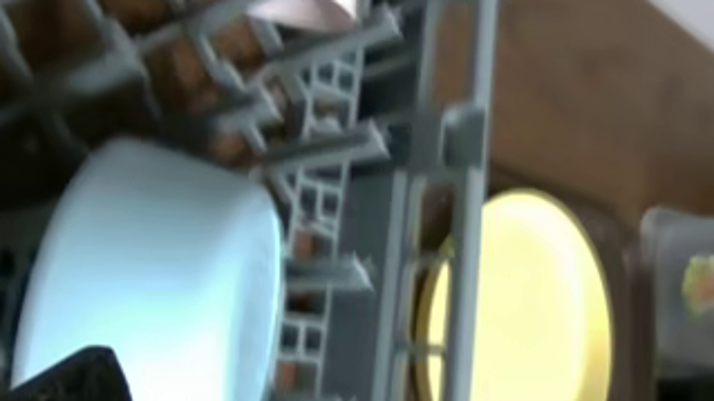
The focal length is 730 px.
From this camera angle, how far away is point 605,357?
20.19 inches

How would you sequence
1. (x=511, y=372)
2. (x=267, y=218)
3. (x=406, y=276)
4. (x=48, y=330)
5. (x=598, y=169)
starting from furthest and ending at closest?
1. (x=598, y=169)
2. (x=511, y=372)
3. (x=406, y=276)
4. (x=267, y=218)
5. (x=48, y=330)

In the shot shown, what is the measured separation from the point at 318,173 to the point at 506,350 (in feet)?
0.613

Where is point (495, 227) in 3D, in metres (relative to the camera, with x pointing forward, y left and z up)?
(0.468, -0.090, -0.017)

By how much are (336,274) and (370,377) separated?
0.225ft

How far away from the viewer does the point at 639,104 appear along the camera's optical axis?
0.631 m

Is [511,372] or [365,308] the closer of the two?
[365,308]

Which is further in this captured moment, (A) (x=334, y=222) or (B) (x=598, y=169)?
(B) (x=598, y=169)

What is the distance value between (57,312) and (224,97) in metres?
0.165

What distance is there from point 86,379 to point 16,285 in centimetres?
20.1

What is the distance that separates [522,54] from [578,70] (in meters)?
0.073

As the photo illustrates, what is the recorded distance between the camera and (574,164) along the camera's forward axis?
21.76 inches

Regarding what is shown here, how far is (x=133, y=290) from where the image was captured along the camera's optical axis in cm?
20.5

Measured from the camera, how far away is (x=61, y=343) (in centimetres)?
19.8

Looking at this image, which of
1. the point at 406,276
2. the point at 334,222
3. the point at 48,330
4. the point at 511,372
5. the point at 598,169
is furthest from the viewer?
the point at 598,169

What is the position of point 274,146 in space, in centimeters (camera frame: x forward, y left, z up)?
(35.1, 3.9, 2.6)

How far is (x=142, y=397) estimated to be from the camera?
8.12 inches

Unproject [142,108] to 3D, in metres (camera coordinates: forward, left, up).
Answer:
(0.320, 0.091, 0.040)

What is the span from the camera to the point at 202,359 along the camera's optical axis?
0.702ft

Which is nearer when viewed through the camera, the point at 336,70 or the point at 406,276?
the point at 406,276

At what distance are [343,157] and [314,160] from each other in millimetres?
18

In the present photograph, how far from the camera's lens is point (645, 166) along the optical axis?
62.5 centimetres

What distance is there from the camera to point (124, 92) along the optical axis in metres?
0.315
